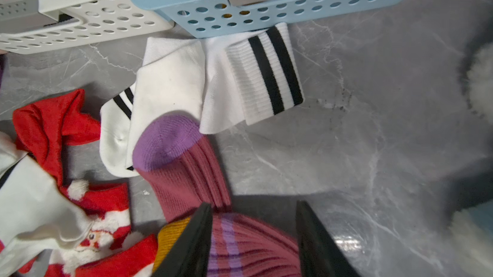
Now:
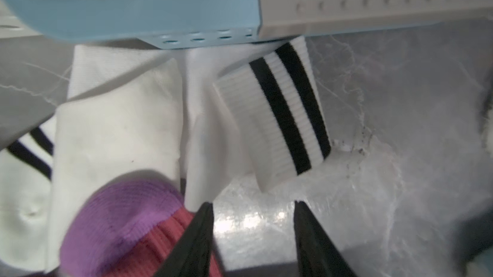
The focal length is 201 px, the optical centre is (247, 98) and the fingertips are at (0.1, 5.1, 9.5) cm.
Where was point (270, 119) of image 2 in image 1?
[256, 72]
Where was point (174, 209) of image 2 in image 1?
[198, 138]
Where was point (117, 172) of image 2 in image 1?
[165, 110]
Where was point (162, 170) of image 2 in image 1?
[191, 111]
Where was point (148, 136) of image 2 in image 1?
[183, 86]
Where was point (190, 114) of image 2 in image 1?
[208, 76]
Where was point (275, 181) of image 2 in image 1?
[257, 117]
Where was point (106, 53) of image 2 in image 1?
[163, 41]
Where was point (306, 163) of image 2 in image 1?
[280, 104]
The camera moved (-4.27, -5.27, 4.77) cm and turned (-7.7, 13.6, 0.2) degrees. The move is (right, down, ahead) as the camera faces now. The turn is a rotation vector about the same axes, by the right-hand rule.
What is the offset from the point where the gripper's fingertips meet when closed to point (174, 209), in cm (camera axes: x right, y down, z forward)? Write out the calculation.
In image 1: (198, 138)
Lens distortion: small
Without the rotation = (198, 138) rotated by (7.7, -13.6, -0.2) degrees = (145, 113)
Shift in y = 113 - 209 = -96 px
Pixels from centre = 113 - 98 = 15 px
Depth = (focal length · move down - pixels from centre · move ahead) / shift = (201 · (-5.27) - 15 · 4.77) / (-96) = (-1059.27 - 71.55) / (-96) = -1130.82 / (-96) = 11.8 cm
Right of the camera ≈ -4.3 cm
Down from the camera ≈ 6.1 cm
Offset = (right, down, depth) - fingertips = (-4.3, 6.1, 11.8) - (0.1, 5.1, 9.5) = (-4.4, 1.0, 2.3) cm
Between the fingers? no
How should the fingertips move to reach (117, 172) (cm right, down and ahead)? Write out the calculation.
In image 1: (165, 110)
Lens distortion: small
Without the rotation = (165, 110) rotated by (7.7, -13.6, -0.2) degrees = (102, 83)
Shift in y = 83 - 172 = -89 px
Pixels from centre = 83 - 98 = -15 px
Depth = (focal length · move down - pixels from centre · move ahead) / shift = (201 · (-5.27) - (-15) · 4.77) / (-89) = (-1059.27 - (-71.55)) / (-89) = -987.72 / (-89) = 11.1 cm
Right of the camera ≈ -7.2 cm
Down from the camera ≈ 3.8 cm
Offset = (right, down, depth) - fingertips = (-7.2, 3.8, 11.1) - (0.1, 5.1, 9.5) = (-7.3, -1.3, 1.6) cm
Between the fingers? no
